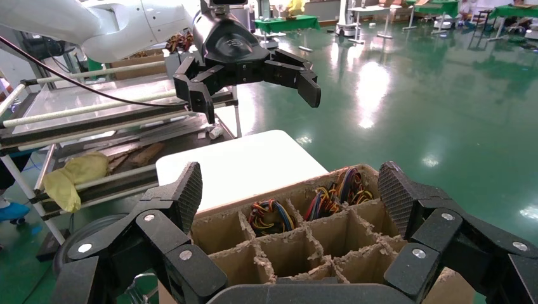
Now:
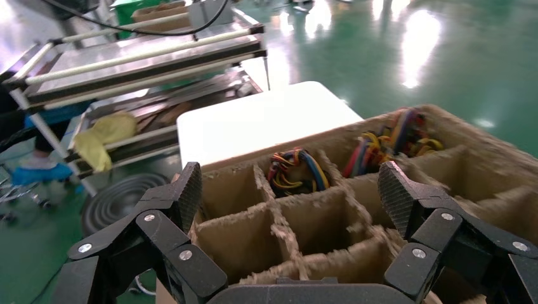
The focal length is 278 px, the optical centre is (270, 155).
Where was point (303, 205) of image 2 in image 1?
[276, 241]
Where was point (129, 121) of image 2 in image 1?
[101, 161]
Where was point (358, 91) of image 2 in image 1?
[319, 133]
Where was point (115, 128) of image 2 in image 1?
[86, 168]
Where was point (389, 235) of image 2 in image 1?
[335, 262]
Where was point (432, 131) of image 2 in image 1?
[367, 184]
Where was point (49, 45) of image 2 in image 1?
[22, 86]
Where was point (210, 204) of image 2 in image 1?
[203, 245]
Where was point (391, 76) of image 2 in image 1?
[348, 121]
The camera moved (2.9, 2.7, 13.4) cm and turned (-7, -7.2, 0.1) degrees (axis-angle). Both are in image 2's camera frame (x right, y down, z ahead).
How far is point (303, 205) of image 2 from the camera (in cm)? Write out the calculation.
Same point in image 1: (276, 241)
Lens distortion: small
With the camera's turn undone = (276, 241) rotated by (7, 7.2, -0.1) degrees = (311, 206)
Parallax in x = 311 - 303 = 8 px, too small to triangulate
Depth by eye ≈ 33.7 cm
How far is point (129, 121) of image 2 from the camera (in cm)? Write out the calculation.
Same point in image 1: (101, 161)
Lens distortion: small
With the camera's turn undone = (101, 161) rotated by (7, 7.2, -0.1) degrees = (145, 128)
Parallax in x = 145 - 129 = 16 px
Pixels from centre = 145 - 270 = -125 px
Depth = (focal length · move right - pixels from centre · move ahead) / parallax = (278 · 2.9 - (-125) · 13.4) / 16 = (806.2 - (-1675)) / 16 = 2481.2 / 16 = 155.1 cm
